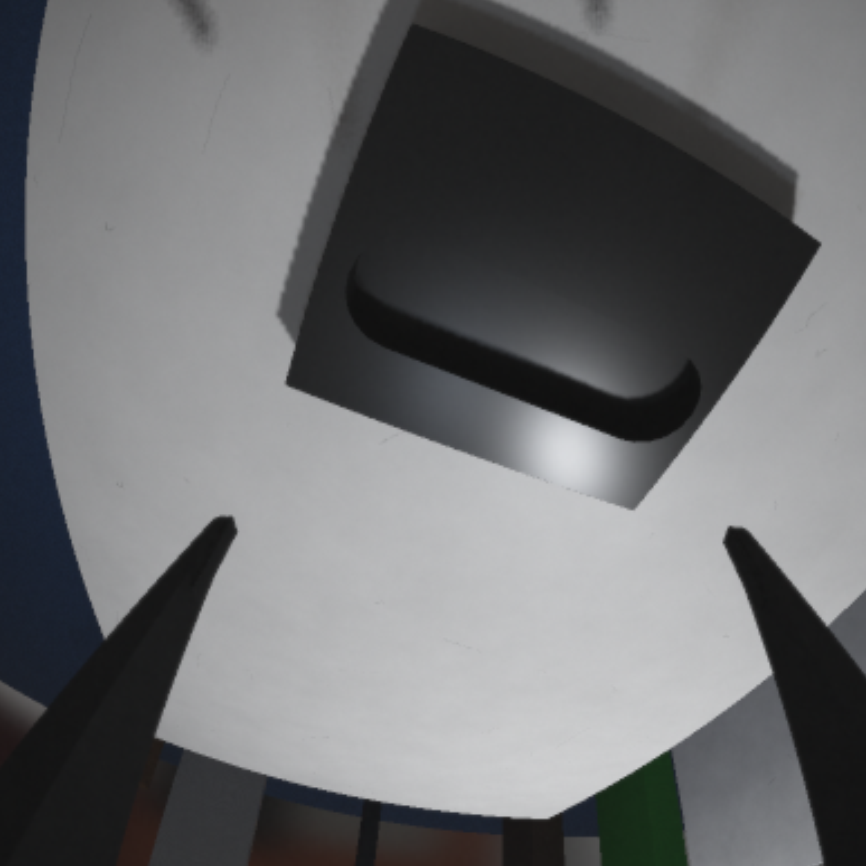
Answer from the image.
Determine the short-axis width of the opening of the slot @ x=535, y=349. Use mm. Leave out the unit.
39
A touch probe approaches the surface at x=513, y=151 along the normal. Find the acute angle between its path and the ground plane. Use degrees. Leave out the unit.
90
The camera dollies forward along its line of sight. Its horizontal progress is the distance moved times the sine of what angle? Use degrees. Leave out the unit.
37
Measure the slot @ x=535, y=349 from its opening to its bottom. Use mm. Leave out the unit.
13
